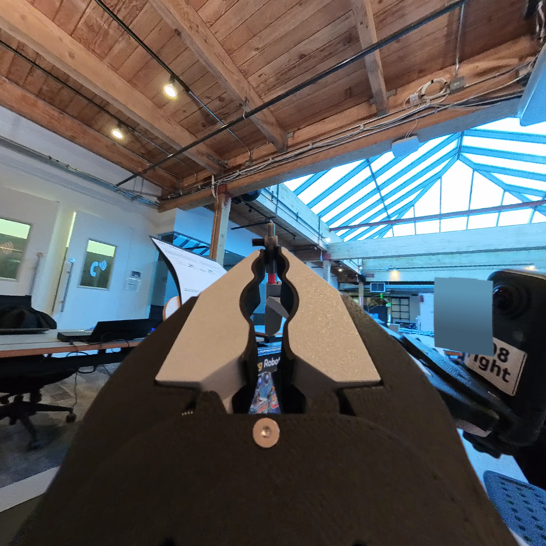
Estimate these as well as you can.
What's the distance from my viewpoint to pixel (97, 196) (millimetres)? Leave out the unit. 3934
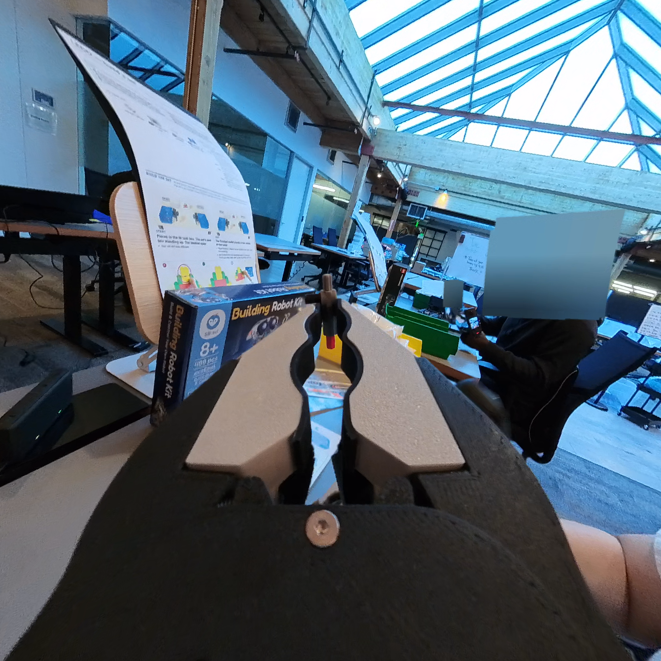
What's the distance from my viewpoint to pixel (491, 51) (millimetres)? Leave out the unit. 4826
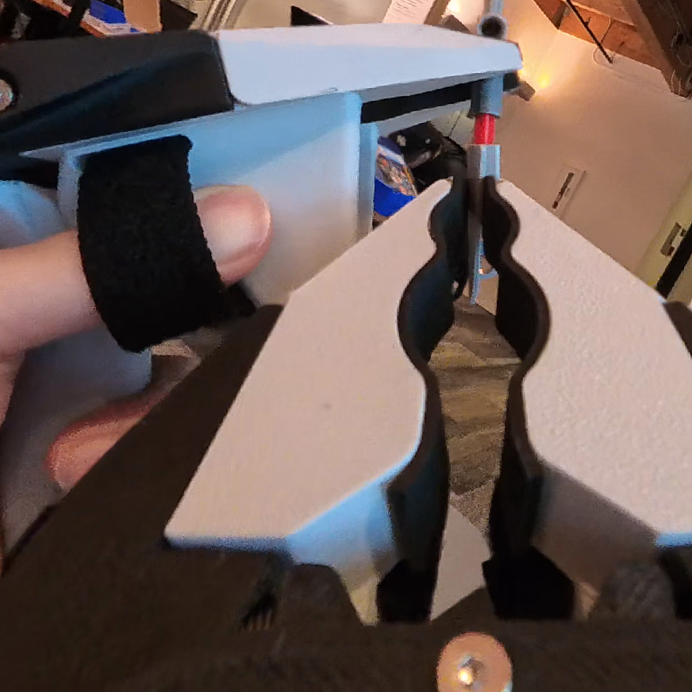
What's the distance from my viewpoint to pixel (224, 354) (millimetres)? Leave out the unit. 93
